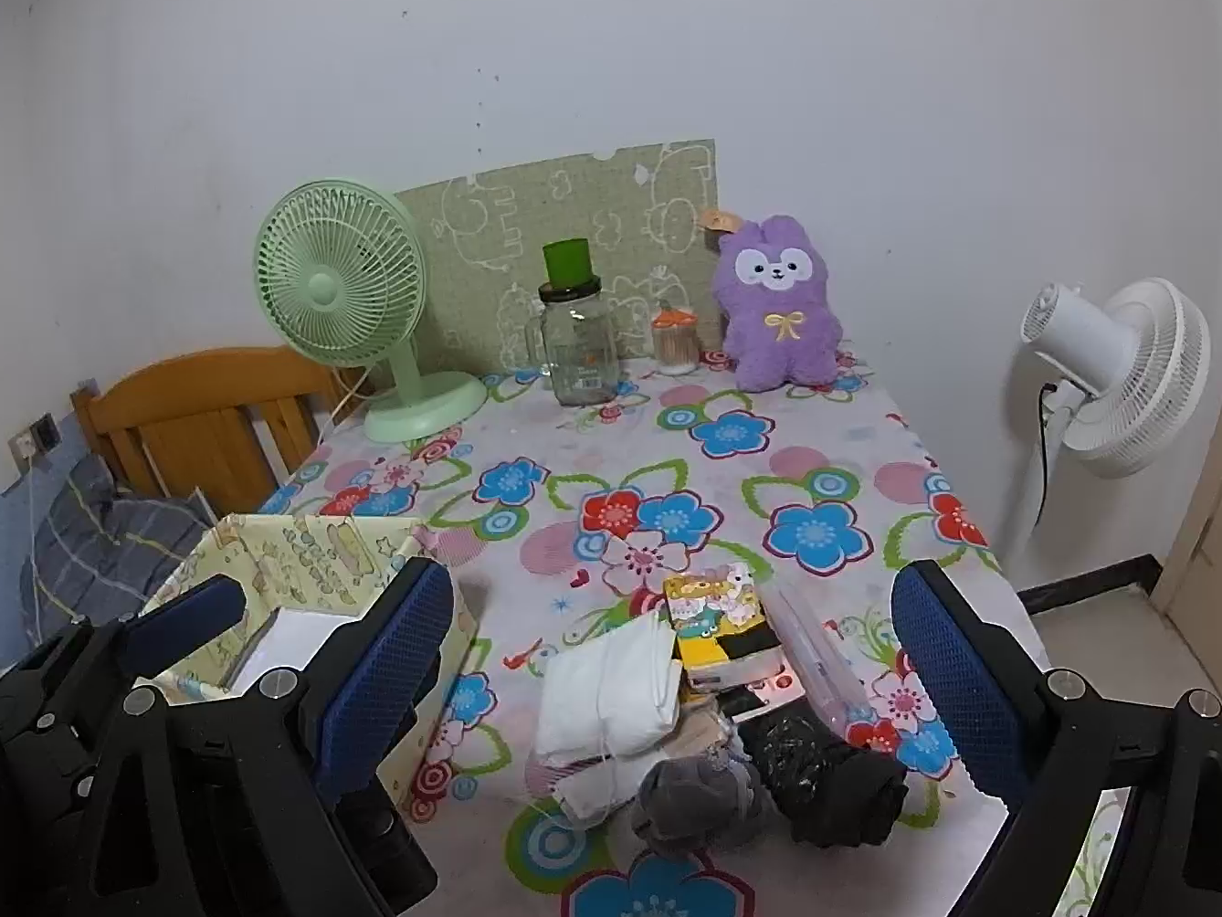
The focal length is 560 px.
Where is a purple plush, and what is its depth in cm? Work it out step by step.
Location: (769, 282)
Edges: (727, 315), (825, 294)
Apparent size = sqrt((825 - 727)**2 + (315 - 294)**2) = 100 px
True size ~ 11.7 cm
Depth = focal length * true size / apparent size = 560 * 11.7 / 100 = 65.5 cm
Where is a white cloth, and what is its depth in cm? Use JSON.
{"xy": [607, 699], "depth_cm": 24.2}
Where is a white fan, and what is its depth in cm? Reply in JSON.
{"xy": [1130, 361], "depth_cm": 54.5}
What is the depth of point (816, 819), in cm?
18.7
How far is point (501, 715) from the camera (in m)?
0.285
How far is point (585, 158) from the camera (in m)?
0.664
